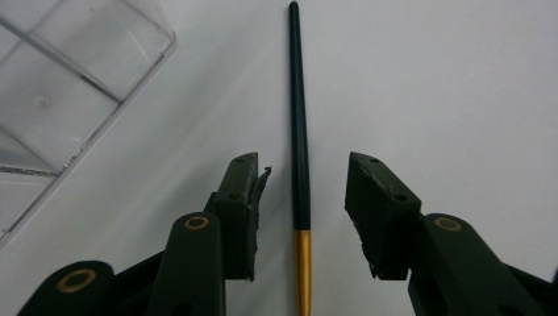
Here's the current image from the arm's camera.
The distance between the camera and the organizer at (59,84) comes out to 5.1 inches.
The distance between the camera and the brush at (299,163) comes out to 5.1 inches.
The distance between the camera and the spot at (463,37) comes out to 5.8 inches.
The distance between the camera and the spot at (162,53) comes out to 5.3 inches.
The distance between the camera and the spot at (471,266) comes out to 2.1 inches.
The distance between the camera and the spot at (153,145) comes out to 5.2 inches.
